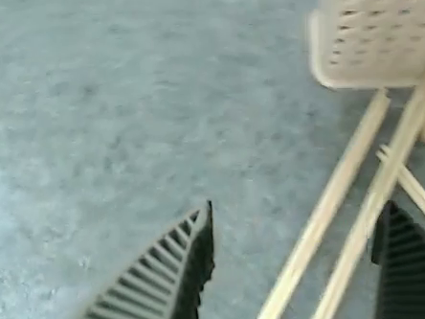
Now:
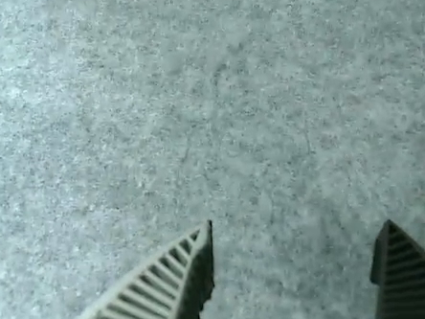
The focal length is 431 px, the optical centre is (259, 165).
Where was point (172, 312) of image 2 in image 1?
on the gripper
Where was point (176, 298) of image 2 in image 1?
on the gripper
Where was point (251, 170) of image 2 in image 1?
hidden
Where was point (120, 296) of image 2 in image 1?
on the gripper
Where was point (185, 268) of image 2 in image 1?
on the gripper
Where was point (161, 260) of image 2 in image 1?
on the gripper
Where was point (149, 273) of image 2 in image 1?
on the gripper
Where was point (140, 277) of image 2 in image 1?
on the gripper
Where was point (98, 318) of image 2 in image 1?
on the gripper
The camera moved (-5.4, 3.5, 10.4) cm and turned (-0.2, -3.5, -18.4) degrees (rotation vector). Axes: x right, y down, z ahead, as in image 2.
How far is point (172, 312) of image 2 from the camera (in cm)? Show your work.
Same point in image 1: it moves with the camera, so can't triangulate
Depth by eye ≈ 9.0 cm
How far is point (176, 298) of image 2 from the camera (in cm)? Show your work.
Same point in image 1: it moves with the camera, so can't triangulate
Depth by eye ≈ 9.5 cm
